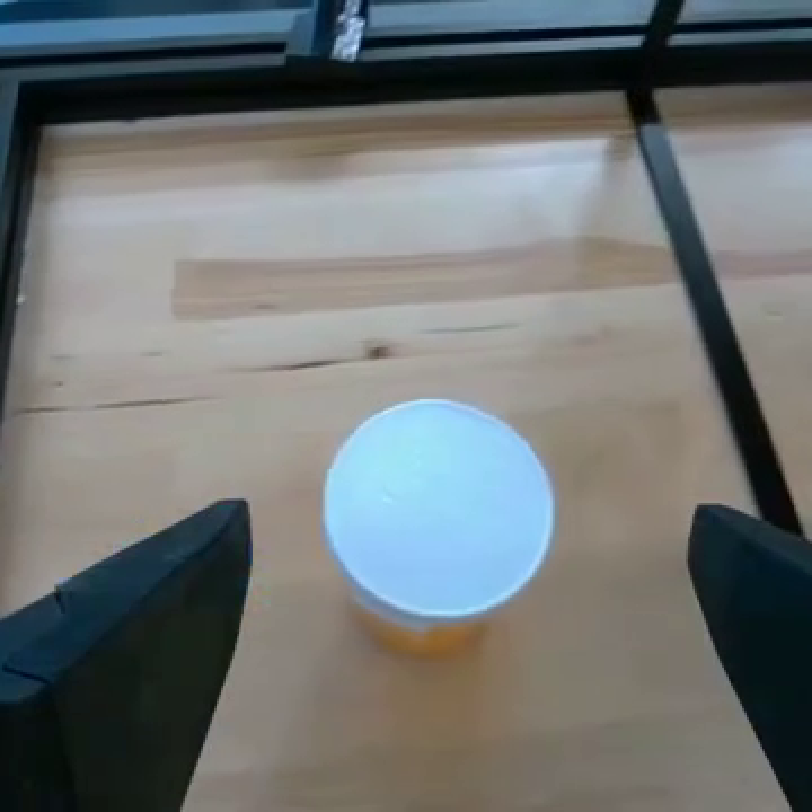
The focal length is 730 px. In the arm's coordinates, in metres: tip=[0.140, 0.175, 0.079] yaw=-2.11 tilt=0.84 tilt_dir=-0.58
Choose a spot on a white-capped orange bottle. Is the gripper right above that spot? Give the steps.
White-capped orange bottle: pixel (436, 515)
Going straight down, the gripper lands at: (464, 600)
Error right in the picture ≈ -0.004 m
Error up in the picture ≈ 0.017 m
Picture right, in the arm's axes = (cos(yaw), sin(yaw)) = (cos(-2.11), sin(-2.11)) = (-0.513, -0.858)
Picture up, in the arm's axes = (-sin(yaw), cos(yaw)) = (0.858, -0.513)
Move = error right · picture right + error up · picture up = -0.004 · (-0.513, -0.858) + 0.017 · (0.858, -0.513) = (0.017, -0.005) m
Goal = tip + move = (0.140, 0.175) + (0.017, -0.005) = (0.157, 0.170) m
Length of the move = √(0.017² + (-0.005)²) = 0.018 m
Lined up (within 0.02 m)? 0.018 < 0.02, so yes
